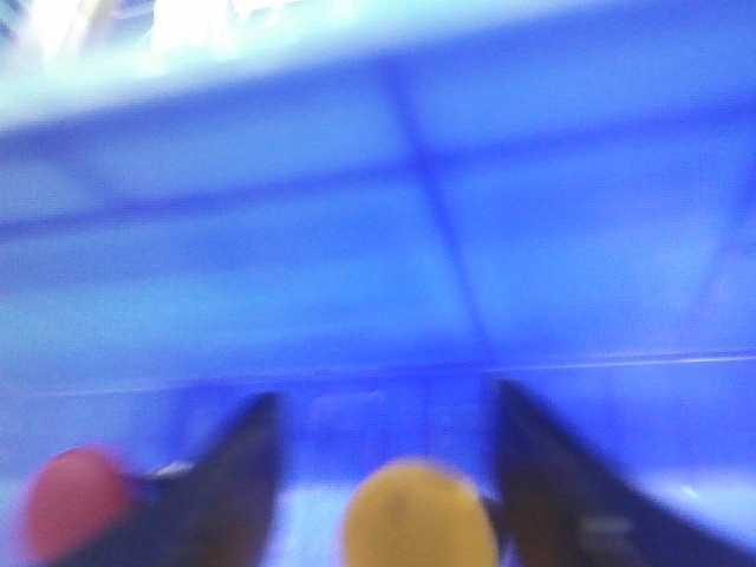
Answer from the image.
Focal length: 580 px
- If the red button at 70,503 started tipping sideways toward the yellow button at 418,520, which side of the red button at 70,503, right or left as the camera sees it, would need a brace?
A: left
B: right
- B: right
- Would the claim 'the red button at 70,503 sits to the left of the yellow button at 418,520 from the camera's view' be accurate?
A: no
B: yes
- B: yes
